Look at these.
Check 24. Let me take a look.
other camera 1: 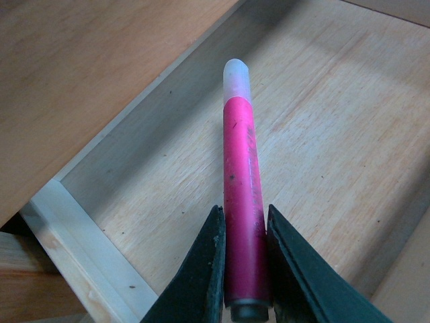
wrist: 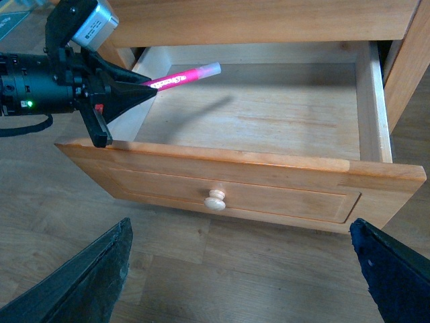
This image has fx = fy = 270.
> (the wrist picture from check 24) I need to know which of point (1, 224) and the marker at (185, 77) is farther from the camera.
Point (1, 224).
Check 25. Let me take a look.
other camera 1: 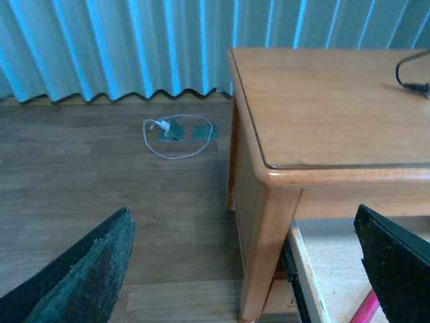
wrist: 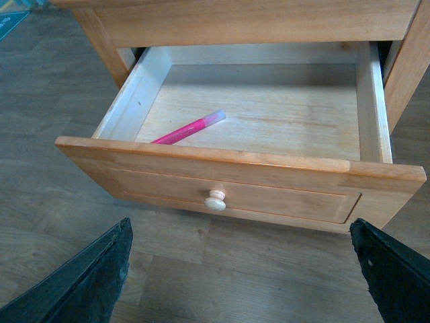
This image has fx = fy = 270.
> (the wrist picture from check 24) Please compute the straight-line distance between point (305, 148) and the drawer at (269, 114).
~8.0 cm
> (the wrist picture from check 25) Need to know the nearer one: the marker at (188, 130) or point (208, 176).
Point (208, 176) sits closer.
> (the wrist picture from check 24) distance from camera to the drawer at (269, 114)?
40.9 cm or so.
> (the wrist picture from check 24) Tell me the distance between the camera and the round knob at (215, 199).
Approximately 29.7 cm.
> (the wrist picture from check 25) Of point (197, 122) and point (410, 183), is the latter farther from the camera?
No
